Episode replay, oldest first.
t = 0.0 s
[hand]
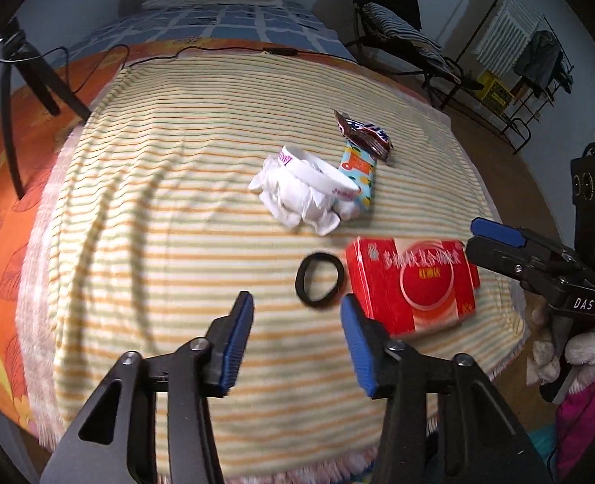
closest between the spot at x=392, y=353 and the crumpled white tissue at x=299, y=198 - The spot at x=392, y=353.
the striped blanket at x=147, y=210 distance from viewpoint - 152mm.
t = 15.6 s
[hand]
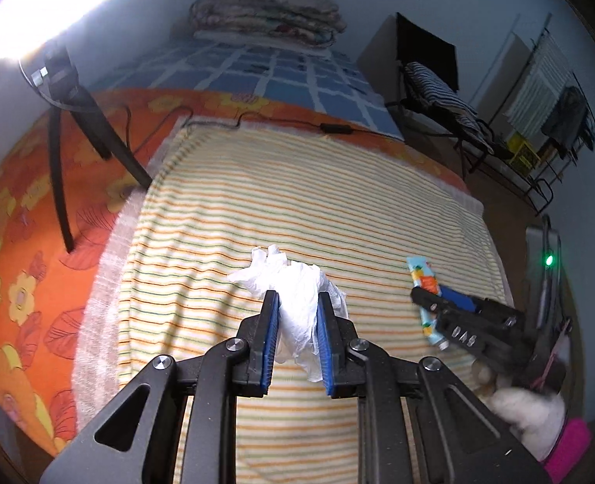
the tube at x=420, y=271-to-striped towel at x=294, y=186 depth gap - 52mm.
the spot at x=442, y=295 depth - 222mm.
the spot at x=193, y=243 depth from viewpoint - 213mm.
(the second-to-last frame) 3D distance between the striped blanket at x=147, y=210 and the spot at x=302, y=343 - 146mm.
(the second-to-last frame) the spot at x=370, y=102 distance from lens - 310mm.
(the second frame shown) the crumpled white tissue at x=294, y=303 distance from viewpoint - 112mm.
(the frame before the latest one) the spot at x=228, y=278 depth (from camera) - 153mm.
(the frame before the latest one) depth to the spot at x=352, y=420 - 133mm.
